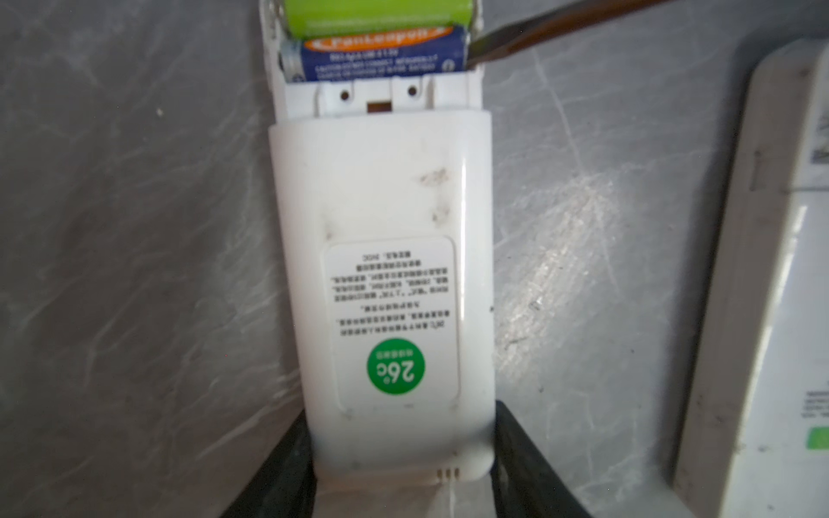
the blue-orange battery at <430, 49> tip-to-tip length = 1.7 inches
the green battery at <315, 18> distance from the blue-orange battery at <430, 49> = 1.1 inches
